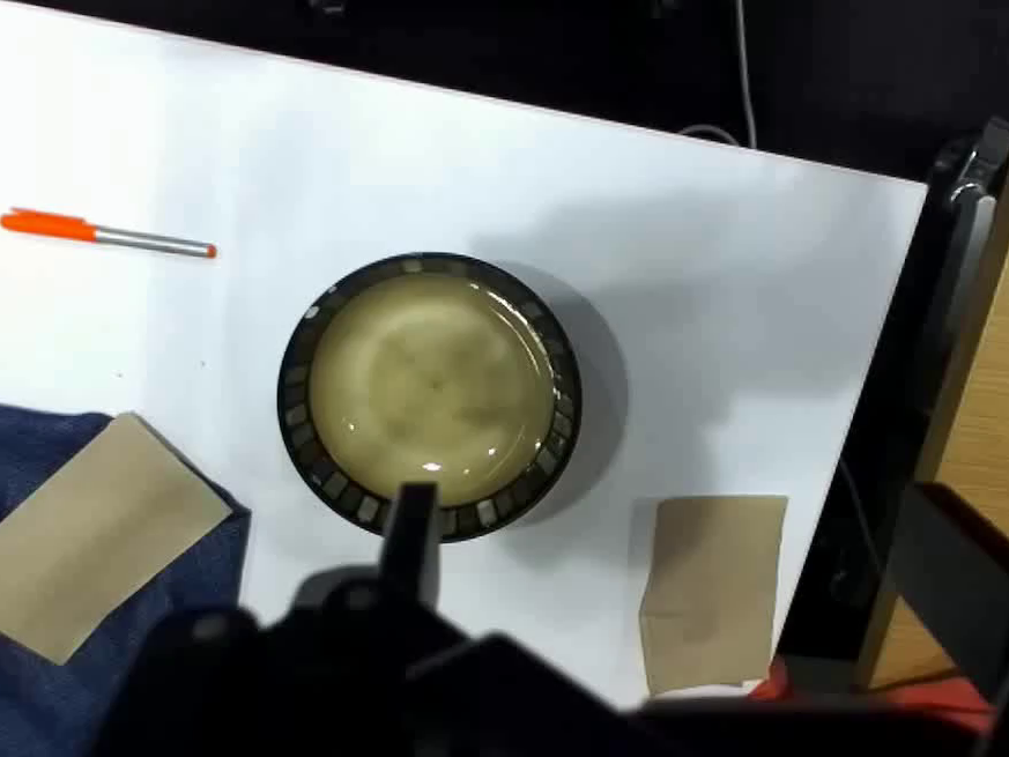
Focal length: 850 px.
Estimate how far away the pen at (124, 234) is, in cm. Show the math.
True size ≈ 13.8 cm
Opposite edges: (0, 217), (215, 248)
Size in pixels = sqrt((215 - 0)^2 + (248 - 217)^2) = 217 px
Depth = focal length * true size / size in pixels = 850 * 13.8 / 217 = 54.1 cm
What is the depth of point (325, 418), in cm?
59.9
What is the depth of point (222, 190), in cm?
55.7
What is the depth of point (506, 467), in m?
0.614
